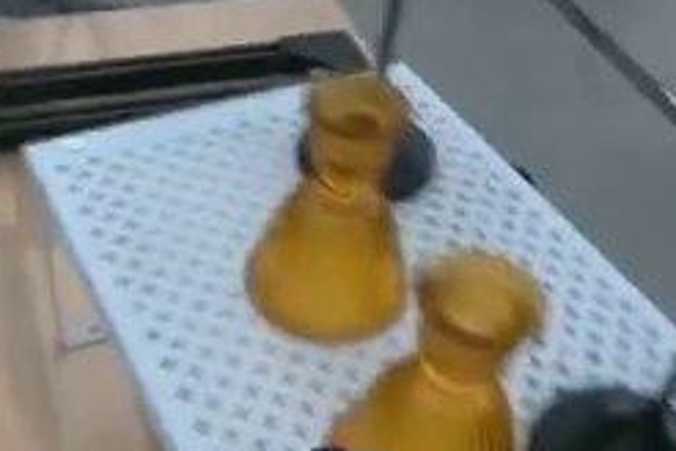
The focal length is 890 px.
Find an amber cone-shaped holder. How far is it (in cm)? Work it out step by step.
Pixel: (325, 262)
Edges: (326, 339), (330, 78)
Apparent size = √((330 − 326)² + (339 − 78)²) = 261 px
Physical size ≈ 10.2 cm
Distance = focal length × physical size ÷ apparent size = 890 × 10.2 ÷ 261 = 34.8 cm
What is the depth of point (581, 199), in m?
2.069
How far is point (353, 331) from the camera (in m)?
0.357
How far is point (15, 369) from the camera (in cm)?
51.2
